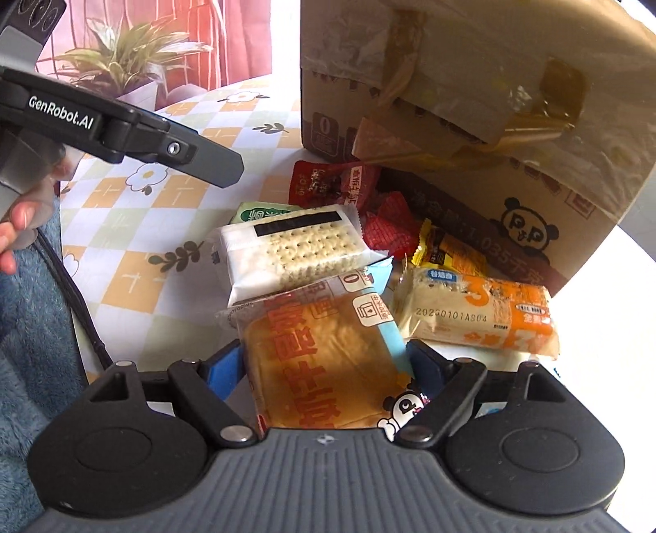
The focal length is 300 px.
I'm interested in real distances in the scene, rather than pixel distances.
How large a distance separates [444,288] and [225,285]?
0.131 metres

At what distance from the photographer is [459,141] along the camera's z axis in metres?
0.176

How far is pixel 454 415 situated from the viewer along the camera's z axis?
0.062 m

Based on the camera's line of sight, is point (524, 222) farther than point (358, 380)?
Yes

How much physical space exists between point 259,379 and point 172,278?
0.136 meters

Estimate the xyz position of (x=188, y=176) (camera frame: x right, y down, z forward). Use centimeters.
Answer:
(-14.4, -9.9, 29.0)

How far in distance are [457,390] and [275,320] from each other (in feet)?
0.268

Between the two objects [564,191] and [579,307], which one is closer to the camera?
[564,191]

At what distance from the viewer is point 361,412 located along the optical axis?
0.104 meters

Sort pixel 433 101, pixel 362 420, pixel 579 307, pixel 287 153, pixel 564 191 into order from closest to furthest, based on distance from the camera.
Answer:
1. pixel 362 420
2. pixel 564 191
3. pixel 433 101
4. pixel 579 307
5. pixel 287 153

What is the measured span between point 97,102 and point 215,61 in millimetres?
542

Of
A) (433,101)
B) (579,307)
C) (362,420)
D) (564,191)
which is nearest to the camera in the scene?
(362,420)

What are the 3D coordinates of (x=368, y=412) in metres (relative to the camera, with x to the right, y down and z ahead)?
(0.016, 0.052, 0.104)

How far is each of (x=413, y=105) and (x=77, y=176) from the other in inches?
16.62

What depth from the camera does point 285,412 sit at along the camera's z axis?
0.105 meters

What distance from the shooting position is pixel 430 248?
0.676 ft

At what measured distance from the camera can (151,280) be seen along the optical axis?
8.16 inches

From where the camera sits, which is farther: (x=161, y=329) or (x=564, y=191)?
(x=161, y=329)

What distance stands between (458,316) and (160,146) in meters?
0.174

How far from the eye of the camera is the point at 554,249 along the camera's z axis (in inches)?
6.78

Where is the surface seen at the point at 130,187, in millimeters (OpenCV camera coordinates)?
(-215, -92, 281)

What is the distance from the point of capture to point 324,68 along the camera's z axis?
22.7cm

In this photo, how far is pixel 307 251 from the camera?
184mm
